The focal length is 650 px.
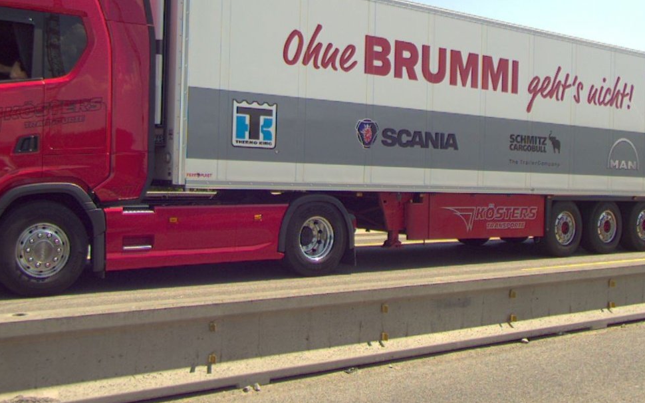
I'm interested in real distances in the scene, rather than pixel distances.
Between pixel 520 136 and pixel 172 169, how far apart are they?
6379mm

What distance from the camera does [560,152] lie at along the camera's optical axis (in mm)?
12436

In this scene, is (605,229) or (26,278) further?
(605,229)

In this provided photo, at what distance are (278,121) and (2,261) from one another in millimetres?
3846

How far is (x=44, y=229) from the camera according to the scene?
7.29m

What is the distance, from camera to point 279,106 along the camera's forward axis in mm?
8852

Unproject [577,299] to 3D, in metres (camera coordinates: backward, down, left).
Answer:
(-6.77, 0.93, -2.50)

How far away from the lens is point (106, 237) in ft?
25.4

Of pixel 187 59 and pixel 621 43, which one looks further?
pixel 621 43

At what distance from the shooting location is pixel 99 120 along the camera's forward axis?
745 centimetres

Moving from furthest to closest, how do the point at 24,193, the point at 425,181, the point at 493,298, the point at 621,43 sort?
the point at 621,43 → the point at 425,181 → the point at 24,193 → the point at 493,298

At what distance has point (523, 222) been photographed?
39.5 feet

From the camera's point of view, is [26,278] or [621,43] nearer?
[26,278]

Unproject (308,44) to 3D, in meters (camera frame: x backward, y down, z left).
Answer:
(-9.15, -2.13, 0.22)

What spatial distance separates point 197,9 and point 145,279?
334 centimetres

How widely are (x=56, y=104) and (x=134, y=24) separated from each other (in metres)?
1.34

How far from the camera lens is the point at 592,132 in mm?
12978

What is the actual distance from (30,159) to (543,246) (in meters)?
9.86

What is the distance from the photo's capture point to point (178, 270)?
8.75 meters

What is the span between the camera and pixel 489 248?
41.2ft

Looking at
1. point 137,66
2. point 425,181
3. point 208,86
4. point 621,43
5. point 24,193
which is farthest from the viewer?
point 621,43

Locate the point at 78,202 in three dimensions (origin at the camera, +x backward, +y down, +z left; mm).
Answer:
(-7363, 10, 2832)

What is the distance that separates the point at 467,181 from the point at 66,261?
21.5ft
